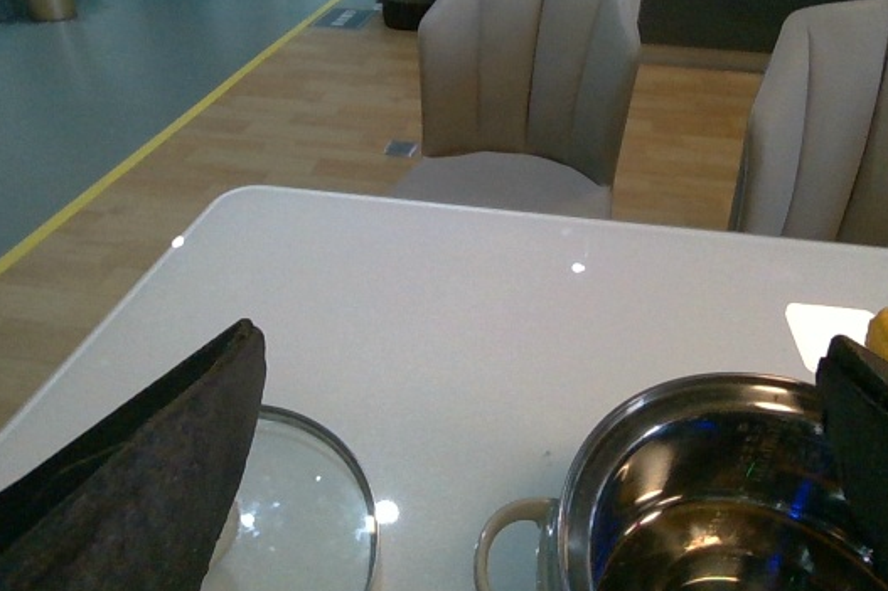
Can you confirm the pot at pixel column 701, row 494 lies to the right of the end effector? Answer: yep
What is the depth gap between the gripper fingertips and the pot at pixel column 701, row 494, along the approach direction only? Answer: 0.172 m
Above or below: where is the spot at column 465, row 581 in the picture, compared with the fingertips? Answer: below
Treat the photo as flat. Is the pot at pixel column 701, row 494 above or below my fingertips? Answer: below
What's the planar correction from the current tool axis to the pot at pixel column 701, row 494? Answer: 0.119 m to the right, 0.263 m down
